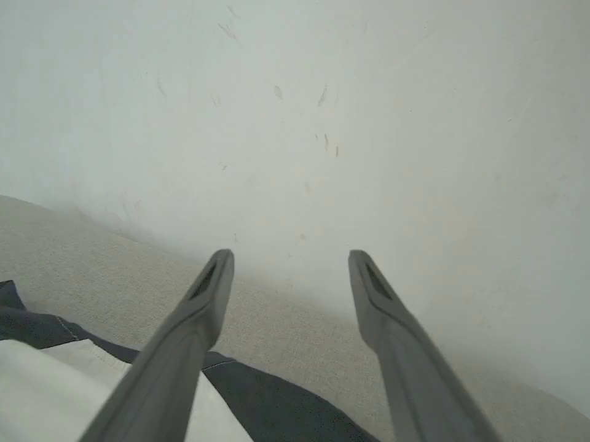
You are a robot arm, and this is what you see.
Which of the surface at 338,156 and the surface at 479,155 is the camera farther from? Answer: The surface at 338,156
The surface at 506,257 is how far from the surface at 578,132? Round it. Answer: 17 centimetres
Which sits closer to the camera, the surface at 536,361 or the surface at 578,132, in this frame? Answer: The surface at 578,132
